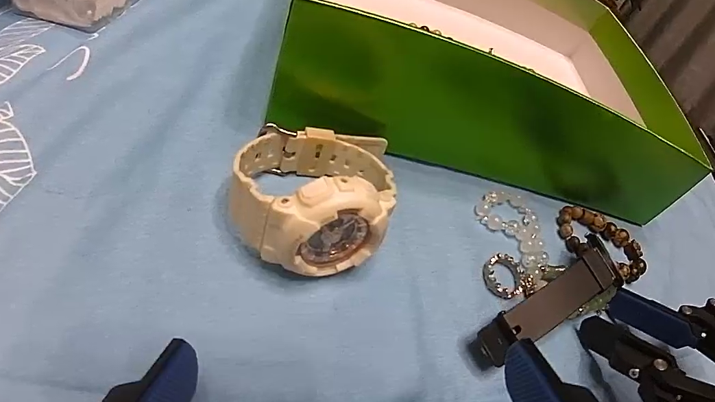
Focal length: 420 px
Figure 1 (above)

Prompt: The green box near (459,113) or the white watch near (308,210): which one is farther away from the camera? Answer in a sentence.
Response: The green box is farther.

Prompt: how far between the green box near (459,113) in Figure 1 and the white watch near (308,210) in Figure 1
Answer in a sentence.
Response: I get 9.3 centimeters.

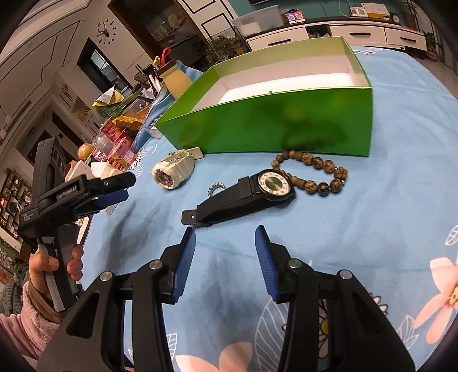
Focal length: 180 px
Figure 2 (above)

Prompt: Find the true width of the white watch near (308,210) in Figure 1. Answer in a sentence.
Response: It measures about 6.1 centimeters.

